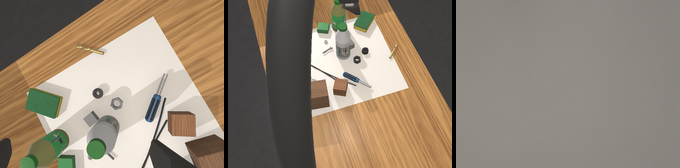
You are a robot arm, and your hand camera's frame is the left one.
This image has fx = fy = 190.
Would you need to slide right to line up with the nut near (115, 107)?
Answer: yep
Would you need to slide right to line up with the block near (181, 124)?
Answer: yep
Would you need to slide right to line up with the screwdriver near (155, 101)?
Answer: yep
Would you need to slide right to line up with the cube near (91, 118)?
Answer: yep
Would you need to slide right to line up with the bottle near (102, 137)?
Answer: yep
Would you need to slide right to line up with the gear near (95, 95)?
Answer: yep
